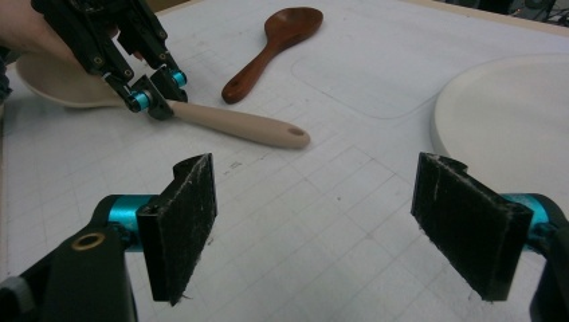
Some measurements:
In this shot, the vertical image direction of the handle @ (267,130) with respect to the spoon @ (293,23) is down.
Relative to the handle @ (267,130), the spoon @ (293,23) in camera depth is farther.
